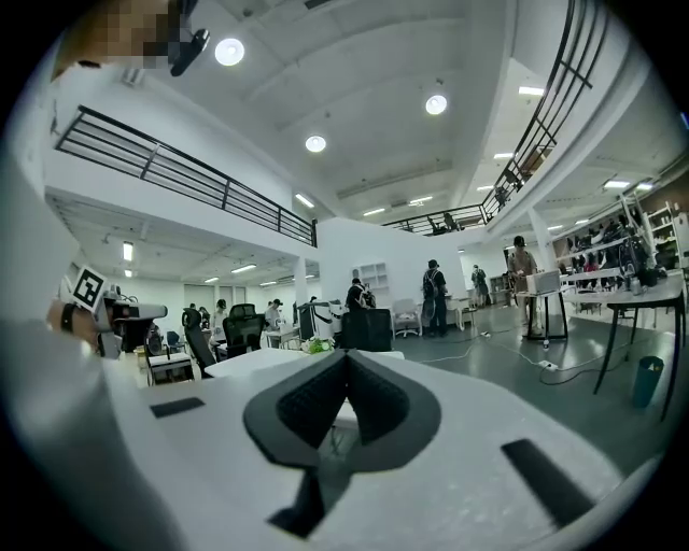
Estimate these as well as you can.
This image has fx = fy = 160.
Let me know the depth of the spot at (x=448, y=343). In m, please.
2.532 m
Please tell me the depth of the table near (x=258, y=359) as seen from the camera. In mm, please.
993 mm
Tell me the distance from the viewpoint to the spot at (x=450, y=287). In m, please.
3.598 m
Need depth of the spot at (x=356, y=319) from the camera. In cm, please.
155.4 cm
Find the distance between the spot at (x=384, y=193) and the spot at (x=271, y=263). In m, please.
6.173 m
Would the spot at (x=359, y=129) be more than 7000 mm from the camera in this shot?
nope
